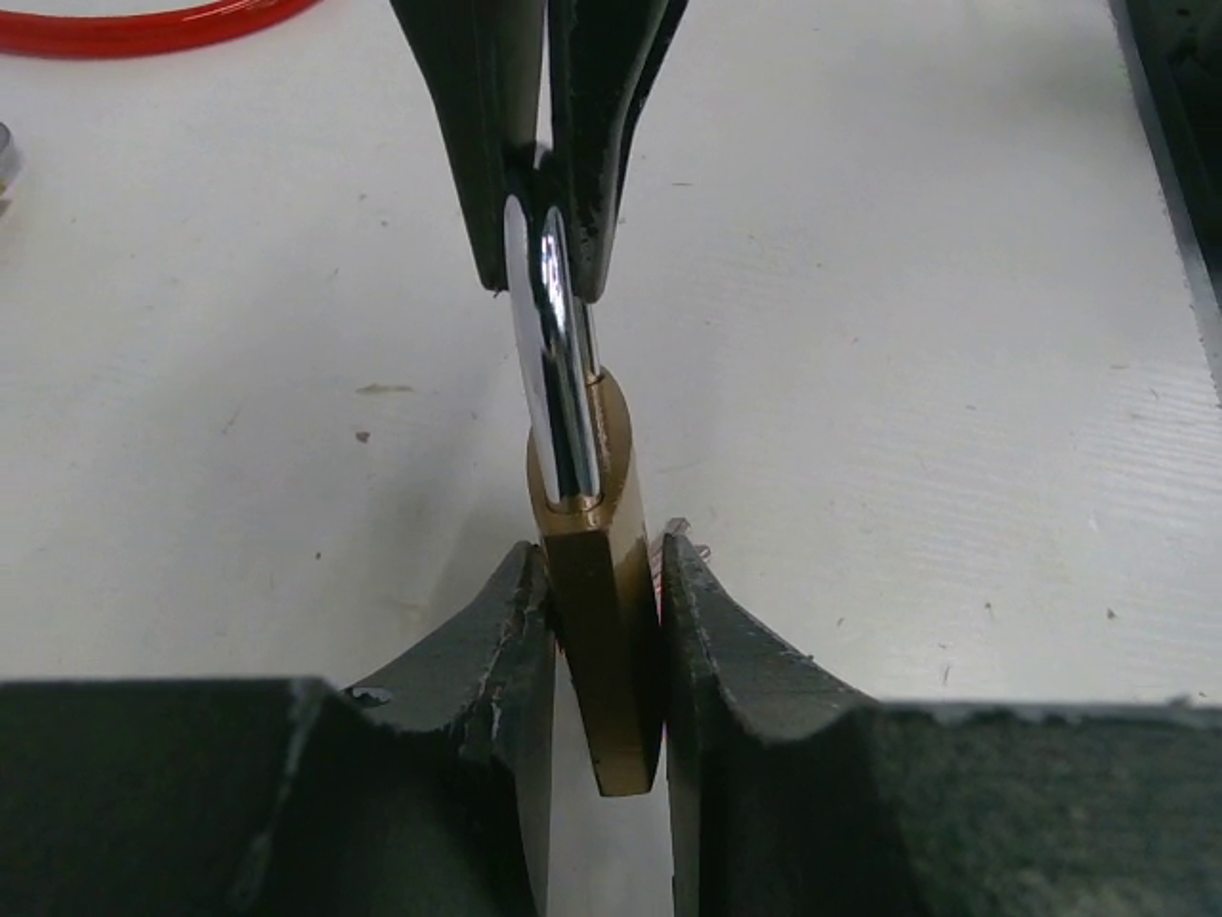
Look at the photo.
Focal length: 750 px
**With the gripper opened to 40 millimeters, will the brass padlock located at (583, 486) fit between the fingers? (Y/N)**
Y

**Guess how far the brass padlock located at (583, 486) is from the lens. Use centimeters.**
10 centimeters

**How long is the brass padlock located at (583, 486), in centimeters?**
9 centimeters

